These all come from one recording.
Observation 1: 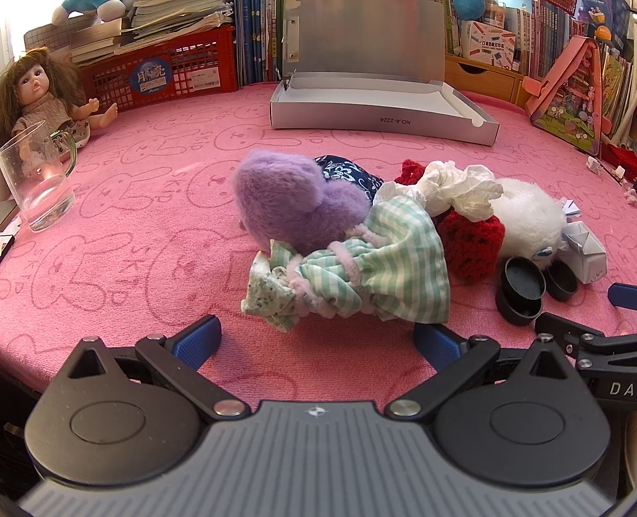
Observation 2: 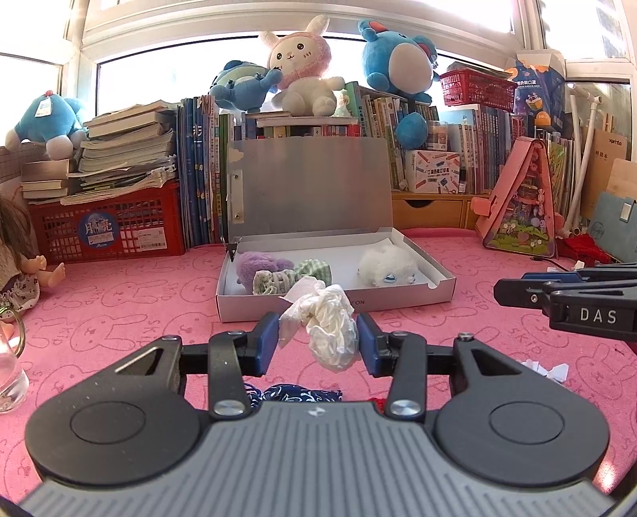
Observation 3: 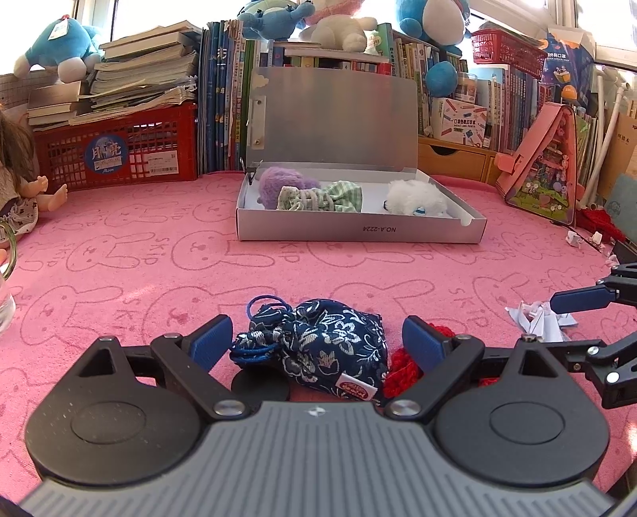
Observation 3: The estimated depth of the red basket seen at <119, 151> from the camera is 44.0cm.
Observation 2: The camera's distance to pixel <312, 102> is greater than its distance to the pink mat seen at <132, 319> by 25.2cm.
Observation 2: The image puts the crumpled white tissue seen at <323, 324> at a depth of 13.9cm.
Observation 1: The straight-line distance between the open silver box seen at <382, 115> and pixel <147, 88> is 50.2cm.
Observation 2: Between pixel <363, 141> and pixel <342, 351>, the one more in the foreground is pixel <342, 351>.
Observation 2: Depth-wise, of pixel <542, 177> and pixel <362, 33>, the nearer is pixel <542, 177>.
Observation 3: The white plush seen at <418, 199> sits 35.3cm from the camera.
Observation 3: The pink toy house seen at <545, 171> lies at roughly 45.9cm from the camera.
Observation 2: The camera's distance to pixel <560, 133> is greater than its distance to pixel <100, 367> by 37.3cm.
